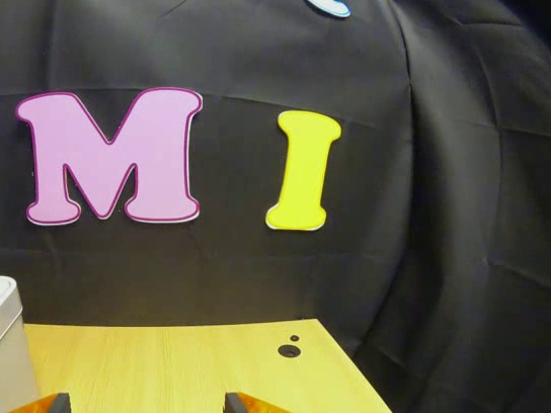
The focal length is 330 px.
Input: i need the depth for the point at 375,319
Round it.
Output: 99 cm.
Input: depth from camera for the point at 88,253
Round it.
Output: 58 cm.
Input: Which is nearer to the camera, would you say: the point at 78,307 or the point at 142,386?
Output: The point at 142,386.
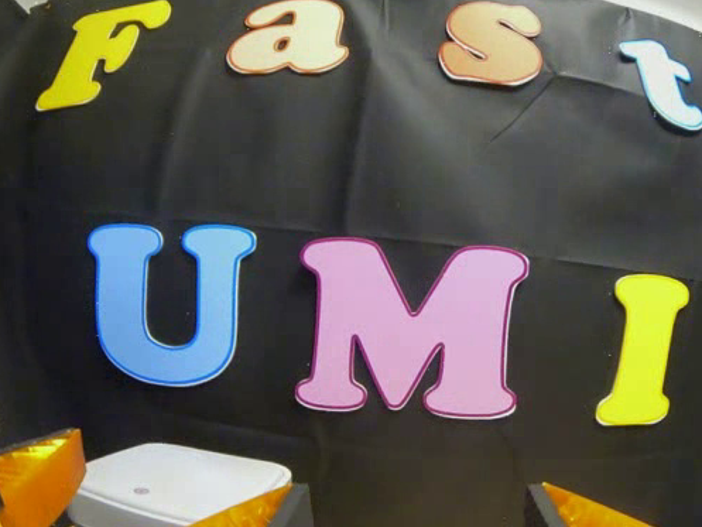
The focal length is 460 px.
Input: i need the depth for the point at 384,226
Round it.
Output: 70 cm.
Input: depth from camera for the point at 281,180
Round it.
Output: 73 cm.
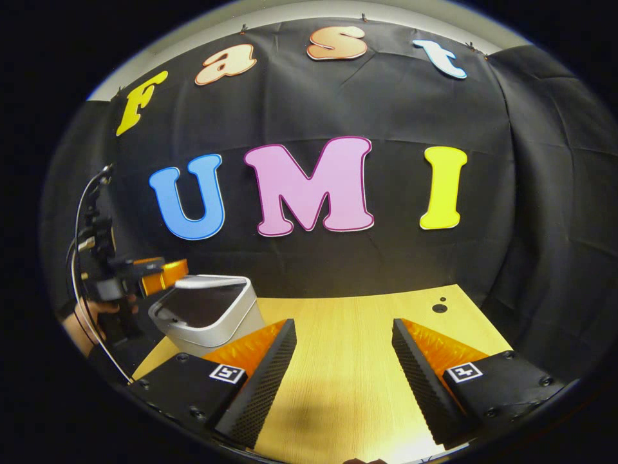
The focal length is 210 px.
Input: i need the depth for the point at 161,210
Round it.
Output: 59 cm.
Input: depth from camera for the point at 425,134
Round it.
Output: 46 cm.
